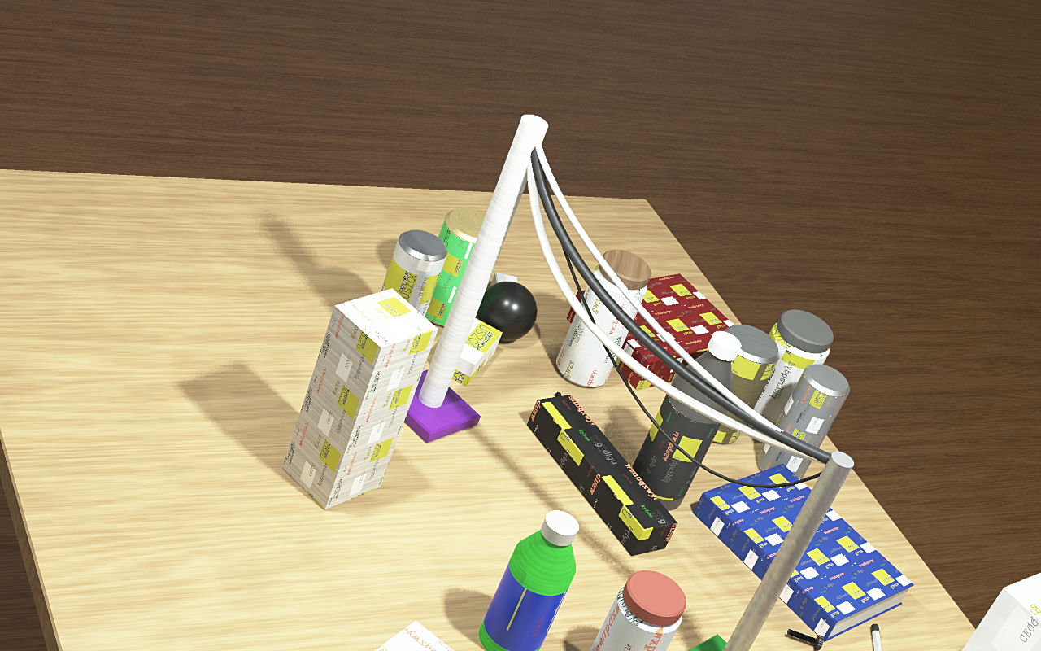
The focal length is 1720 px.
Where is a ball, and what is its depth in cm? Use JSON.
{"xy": [508, 309], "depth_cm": 188.3}
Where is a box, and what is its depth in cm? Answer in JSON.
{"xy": [602, 475], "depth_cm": 172.5}
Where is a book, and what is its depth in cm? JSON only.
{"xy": [829, 565], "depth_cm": 174.0}
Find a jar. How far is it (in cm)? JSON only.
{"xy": [580, 343], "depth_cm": 187.4}
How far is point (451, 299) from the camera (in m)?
1.885
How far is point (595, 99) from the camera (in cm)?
420.0
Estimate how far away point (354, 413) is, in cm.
154.6
